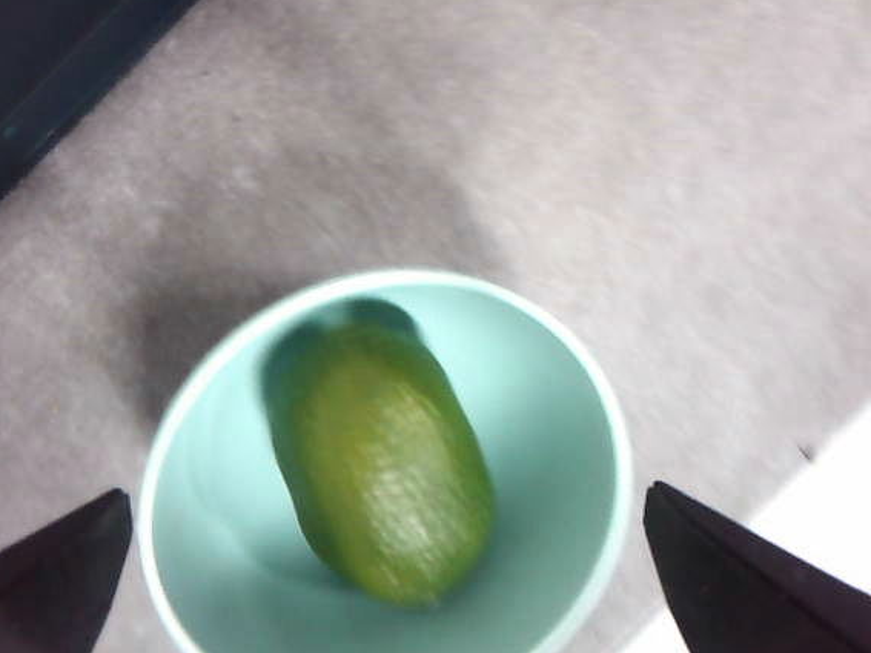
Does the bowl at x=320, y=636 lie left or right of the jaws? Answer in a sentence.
To center on the bowl at x=320, y=636, the arm must translate left.
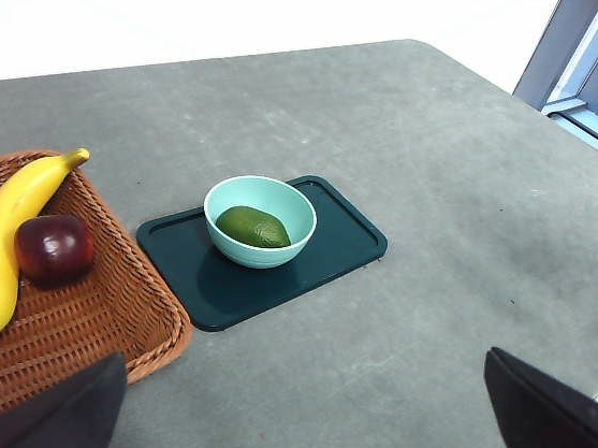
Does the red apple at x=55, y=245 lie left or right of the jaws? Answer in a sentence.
To center on the red apple at x=55, y=245, the arm must translate left.
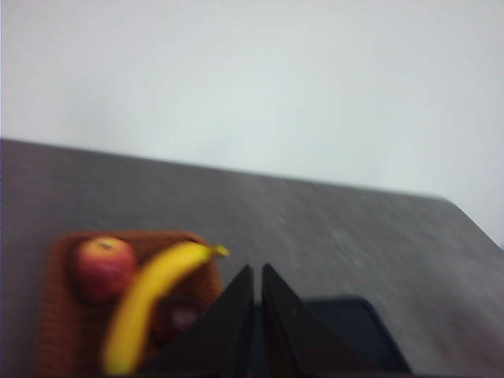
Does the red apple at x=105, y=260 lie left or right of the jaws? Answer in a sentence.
To center on the red apple at x=105, y=260, the arm must translate left.
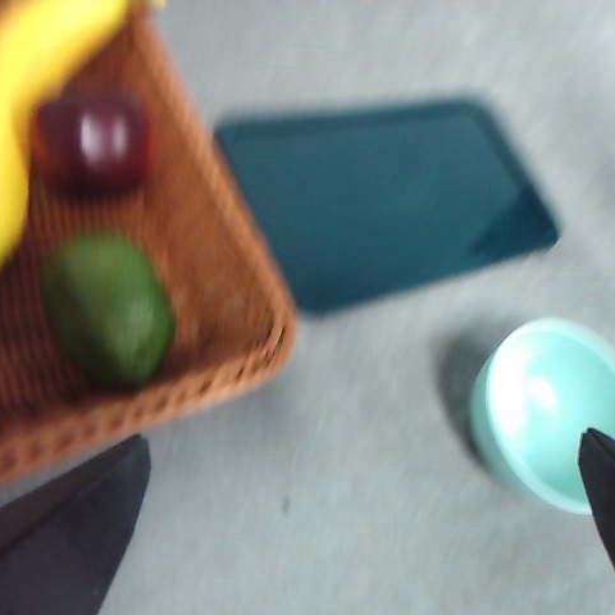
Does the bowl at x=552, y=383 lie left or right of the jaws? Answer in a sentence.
To center on the bowl at x=552, y=383, the arm must translate right.
